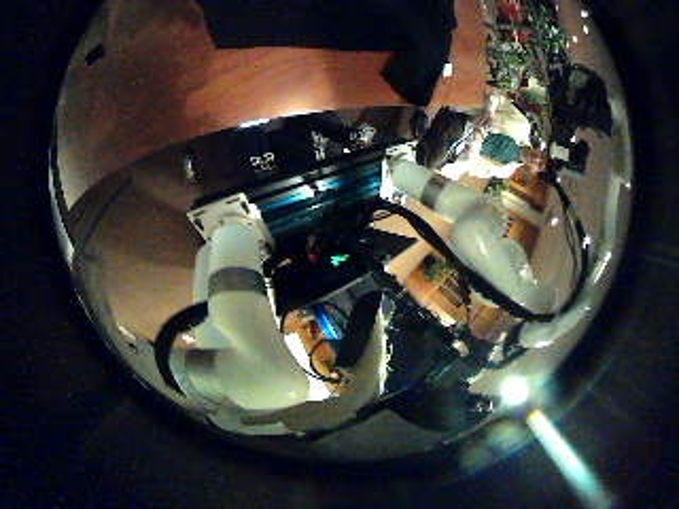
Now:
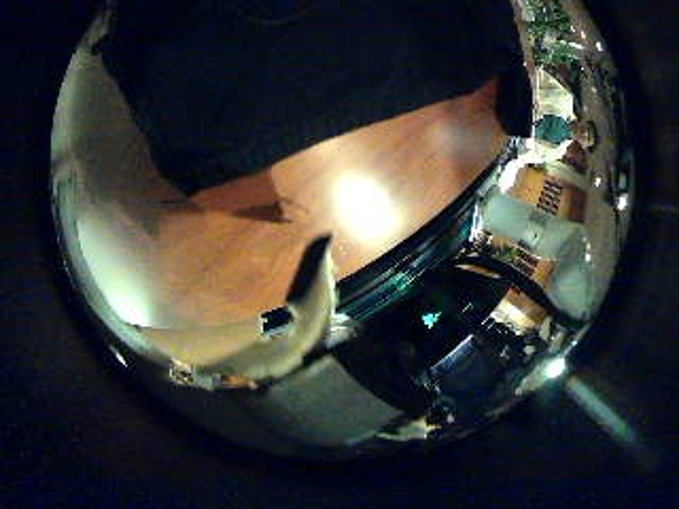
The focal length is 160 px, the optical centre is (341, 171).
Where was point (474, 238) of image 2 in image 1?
[387, 197]
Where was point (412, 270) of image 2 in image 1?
[318, 193]
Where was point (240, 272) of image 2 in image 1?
[213, 92]
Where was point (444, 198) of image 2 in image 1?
[322, 102]
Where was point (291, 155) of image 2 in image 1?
[253, 51]
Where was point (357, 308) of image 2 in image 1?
[269, 210]
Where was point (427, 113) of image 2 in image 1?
[311, 53]
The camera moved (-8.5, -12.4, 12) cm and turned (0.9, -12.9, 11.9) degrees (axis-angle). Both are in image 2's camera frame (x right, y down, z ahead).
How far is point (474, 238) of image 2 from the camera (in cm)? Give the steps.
In image 1: (387, 197)
Lens distortion: too large to triangulate
Depth by eye ≈ 30.9 cm
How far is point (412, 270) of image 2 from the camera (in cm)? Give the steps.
In image 1: (318, 193)
Lens distortion: too large to triangulate
Depth by eye ≈ 24.5 cm
